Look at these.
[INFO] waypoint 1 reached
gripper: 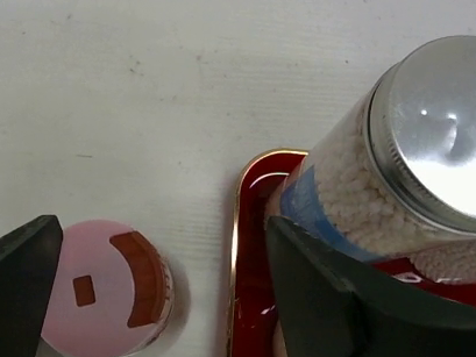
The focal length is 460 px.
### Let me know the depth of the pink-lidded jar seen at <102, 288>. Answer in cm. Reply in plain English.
The estimated depth of the pink-lidded jar seen at <102, 288> from the camera is 14.6cm.

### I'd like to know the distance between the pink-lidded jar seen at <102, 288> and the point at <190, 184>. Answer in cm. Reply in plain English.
The point at <190, 184> lies at a distance from the pink-lidded jar seen at <102, 288> of about 13.0cm.

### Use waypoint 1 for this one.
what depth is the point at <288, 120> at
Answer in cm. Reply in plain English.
The distance from the camera to the point at <288, 120> is 29.5cm.

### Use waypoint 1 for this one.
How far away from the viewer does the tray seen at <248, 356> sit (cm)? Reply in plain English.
The tray seen at <248, 356> sits 24.5cm from the camera.

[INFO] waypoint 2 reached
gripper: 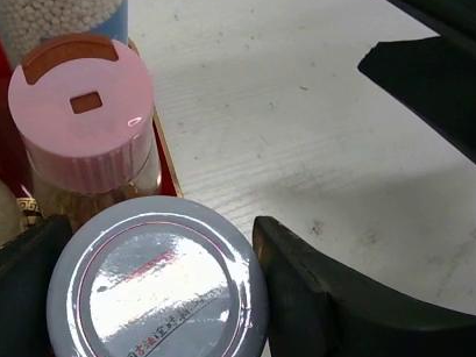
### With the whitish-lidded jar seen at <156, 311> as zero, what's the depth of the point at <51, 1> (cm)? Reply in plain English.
The point at <51, 1> sits deeper in the scene than the whitish-lidded jar seen at <156, 311>, by 2.6cm.

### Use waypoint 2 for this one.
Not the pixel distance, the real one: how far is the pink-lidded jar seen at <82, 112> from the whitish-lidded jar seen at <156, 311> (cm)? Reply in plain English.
The whitish-lidded jar seen at <156, 311> lies at a distance from the pink-lidded jar seen at <82, 112> of about 6.6cm.

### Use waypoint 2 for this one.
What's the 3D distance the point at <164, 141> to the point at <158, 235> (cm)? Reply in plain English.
The direct distance between the point at <164, 141> and the point at <158, 235> works out to 12.1cm.

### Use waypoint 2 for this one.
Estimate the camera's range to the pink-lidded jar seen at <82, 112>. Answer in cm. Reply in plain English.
The pink-lidded jar seen at <82, 112> has a depth from the camera of 13.9cm.

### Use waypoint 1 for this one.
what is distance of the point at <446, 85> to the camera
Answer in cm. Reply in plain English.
The point at <446, 85> lies at roughly 13.5cm from the camera.

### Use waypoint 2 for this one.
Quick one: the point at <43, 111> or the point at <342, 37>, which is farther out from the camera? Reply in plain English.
When the point at <342, 37> and the point at <43, 111> are compared by camera distance, the farther is the point at <342, 37>.

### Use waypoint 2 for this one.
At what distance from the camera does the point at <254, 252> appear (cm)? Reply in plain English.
Measured from the camera, the point at <254, 252> is 13.5cm away.

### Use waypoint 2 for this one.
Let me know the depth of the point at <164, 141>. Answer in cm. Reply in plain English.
In camera coordinates, the point at <164, 141> has a depth of 24.1cm.

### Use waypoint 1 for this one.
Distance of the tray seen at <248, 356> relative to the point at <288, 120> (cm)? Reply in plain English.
The distance of the point at <288, 120> from the tray seen at <248, 356> is about 14.4cm.

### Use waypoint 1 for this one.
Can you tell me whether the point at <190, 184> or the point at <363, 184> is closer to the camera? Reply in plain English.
Between the point at <190, 184> and the point at <363, 184>, the one that comes first in depth is the point at <363, 184>.

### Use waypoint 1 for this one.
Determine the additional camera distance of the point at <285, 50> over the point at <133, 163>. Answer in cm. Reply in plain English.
From the viewpoint, the point at <285, 50> is farther than the point at <133, 163> by approximately 4.1cm.

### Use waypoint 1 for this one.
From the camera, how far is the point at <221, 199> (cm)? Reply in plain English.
Measured from the camera, the point at <221, 199> is 27.2cm away.

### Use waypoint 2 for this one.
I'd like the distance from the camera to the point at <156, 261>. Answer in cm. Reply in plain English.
From where the picture was taken, the point at <156, 261> is about 12.4cm away.

